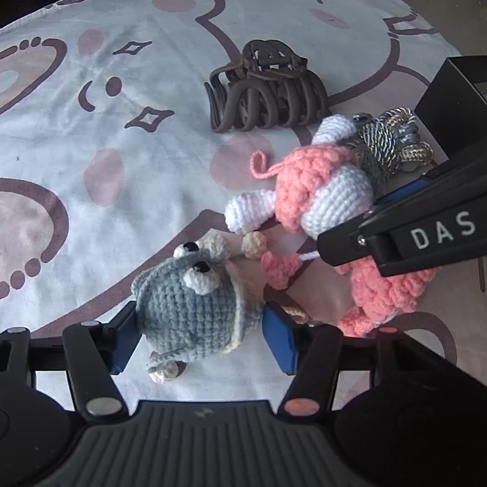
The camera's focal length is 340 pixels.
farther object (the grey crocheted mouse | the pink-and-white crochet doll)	pink-and-white crochet doll
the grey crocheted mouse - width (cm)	4.9
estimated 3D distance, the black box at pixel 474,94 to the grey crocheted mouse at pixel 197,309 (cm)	25.3
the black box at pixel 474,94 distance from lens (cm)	17.6
